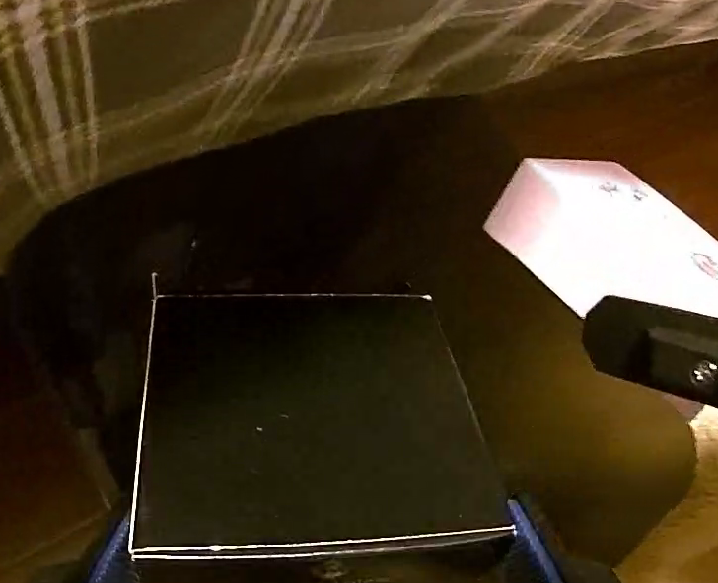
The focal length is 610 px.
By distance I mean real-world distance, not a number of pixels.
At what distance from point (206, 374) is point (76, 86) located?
0.210ft

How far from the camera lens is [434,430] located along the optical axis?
119 mm

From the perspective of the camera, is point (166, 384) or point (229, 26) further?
point (166, 384)

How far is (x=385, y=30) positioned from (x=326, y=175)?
92 millimetres

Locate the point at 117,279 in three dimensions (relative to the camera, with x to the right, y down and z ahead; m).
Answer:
(-0.072, -0.005, 0.173)

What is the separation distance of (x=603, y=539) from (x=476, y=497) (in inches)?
4.46

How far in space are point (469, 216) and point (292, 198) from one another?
0.222ft

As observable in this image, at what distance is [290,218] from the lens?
0.656 ft

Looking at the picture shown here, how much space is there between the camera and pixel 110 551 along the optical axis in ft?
0.289

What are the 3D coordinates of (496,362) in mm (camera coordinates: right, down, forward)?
(48, 24, 207)

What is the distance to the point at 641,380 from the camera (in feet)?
0.413

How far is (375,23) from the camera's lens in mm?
115

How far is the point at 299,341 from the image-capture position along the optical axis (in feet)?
0.434

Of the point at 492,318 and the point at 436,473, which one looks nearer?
the point at 436,473

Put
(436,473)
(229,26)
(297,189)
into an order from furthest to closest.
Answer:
(297,189), (436,473), (229,26)

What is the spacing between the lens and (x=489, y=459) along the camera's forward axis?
0.116m

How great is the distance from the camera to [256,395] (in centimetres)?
12.0

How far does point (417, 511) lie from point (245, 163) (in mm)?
135

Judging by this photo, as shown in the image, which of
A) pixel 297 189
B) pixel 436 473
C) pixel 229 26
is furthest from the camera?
pixel 297 189

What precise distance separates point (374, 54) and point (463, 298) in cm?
10.3

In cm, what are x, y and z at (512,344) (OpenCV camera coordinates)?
(5.5, 1.8, 21.1)

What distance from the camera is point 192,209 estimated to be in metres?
0.189
